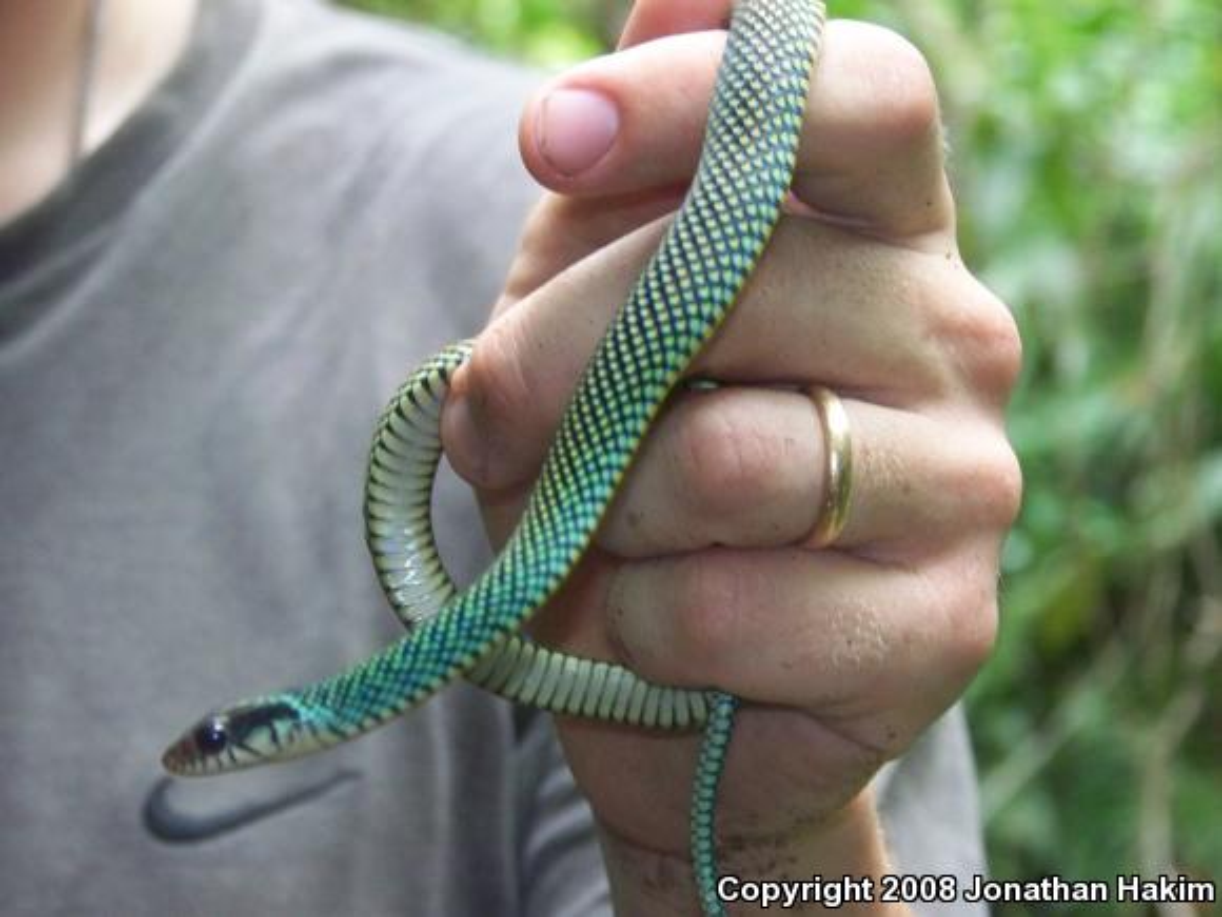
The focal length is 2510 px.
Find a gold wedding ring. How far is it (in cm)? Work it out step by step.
Position in the image: (833, 466)
Endpoints: (829, 544), (833, 393)
Size in the image = √((833 - 829)² + (544 - 393)²) = 151 px
Real size ≈ 2.1 cm
Distance from the camera = focal length × real size / size in the image = 2510 × 2.1 / 151 = 34.9 cm
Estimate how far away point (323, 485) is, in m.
0.47
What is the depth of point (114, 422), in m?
0.46
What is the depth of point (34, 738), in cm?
43.9
